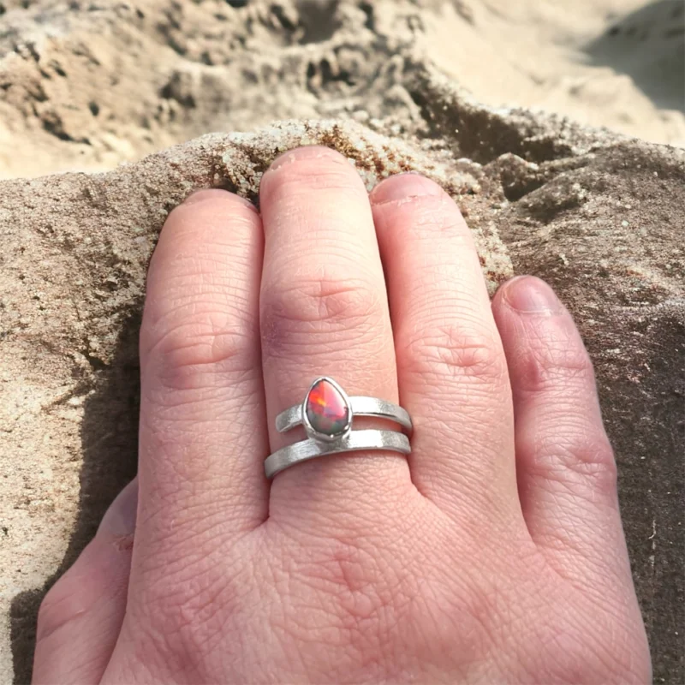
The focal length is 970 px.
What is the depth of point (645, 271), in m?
0.171
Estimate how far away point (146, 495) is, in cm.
15.1
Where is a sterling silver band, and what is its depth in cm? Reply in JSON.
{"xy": [336, 447], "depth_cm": 14.4}
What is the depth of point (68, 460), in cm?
16.5
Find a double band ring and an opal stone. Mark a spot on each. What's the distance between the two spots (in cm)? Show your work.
Double band ring: pixel (336, 425), depth ≈ 14.2 cm
Opal stone: pixel (327, 408), depth ≈ 14.2 cm
Offset in the image plane ≈ 0.3 cm
Depth offset = 14.2 − 14.2 = 0.0 cm
Straight-line distance = √(offset in the image plane² + depth offset²) = √(0.3² + 0.0²) = 0.3 cm
